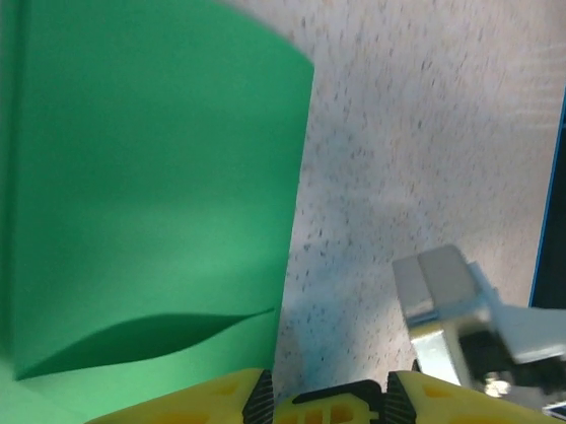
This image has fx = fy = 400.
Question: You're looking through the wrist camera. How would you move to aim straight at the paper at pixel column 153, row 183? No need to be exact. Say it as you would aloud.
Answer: left: five centimetres, then up: four centimetres

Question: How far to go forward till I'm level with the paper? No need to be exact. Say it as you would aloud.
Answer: four centimetres

